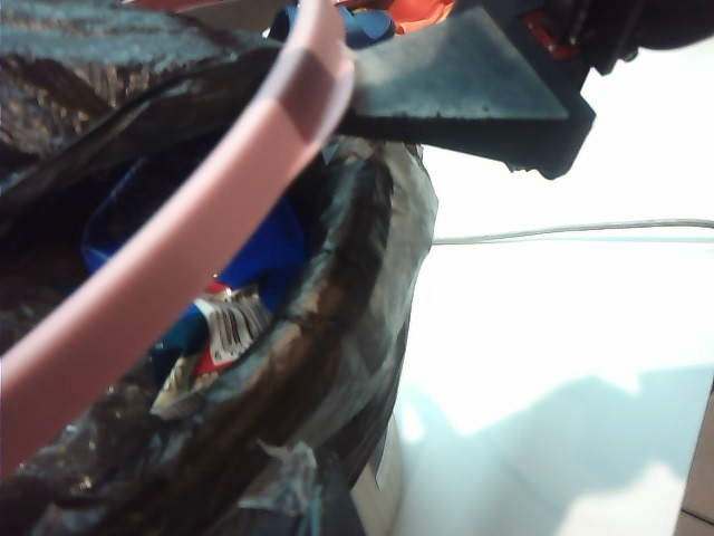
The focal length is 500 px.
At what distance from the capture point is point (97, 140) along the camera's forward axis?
14.8 cm

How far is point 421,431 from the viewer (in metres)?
0.373

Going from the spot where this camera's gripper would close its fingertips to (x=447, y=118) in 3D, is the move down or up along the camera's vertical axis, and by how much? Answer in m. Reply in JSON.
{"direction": "up", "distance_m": 0.070}

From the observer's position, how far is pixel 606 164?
50.9 cm

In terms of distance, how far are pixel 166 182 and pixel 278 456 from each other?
0.103 m

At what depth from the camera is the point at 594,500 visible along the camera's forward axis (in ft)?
1.049

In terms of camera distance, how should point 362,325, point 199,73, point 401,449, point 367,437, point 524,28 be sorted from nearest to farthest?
point 524,28 < point 362,325 < point 199,73 < point 367,437 < point 401,449

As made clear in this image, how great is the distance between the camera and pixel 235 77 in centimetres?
17.5

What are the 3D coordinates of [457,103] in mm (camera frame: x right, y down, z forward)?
(19, -35, 107)

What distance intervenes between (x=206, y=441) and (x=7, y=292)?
75 millimetres

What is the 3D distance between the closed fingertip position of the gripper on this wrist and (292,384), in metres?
0.029

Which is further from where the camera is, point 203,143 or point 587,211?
point 587,211

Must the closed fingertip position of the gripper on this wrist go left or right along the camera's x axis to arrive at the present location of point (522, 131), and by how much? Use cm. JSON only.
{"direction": "right", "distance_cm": 4.4}

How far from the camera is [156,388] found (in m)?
0.132

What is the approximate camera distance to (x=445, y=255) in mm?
478

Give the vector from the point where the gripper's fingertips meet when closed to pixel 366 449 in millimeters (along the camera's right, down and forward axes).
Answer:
(9, 37, 116)

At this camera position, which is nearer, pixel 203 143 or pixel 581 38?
pixel 581 38

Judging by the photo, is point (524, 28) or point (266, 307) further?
point (266, 307)

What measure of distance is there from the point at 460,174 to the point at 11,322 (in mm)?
471

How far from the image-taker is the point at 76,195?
0.524ft

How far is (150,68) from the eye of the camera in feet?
0.563

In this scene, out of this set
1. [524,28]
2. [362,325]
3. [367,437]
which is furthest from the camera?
[367,437]

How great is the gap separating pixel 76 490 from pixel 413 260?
0.113m

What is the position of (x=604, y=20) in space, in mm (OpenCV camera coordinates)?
(54, -57, 116)

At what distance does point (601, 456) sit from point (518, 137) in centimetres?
29.3

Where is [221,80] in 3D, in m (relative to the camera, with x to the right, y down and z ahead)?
(-0.049, -0.063, 0.171)
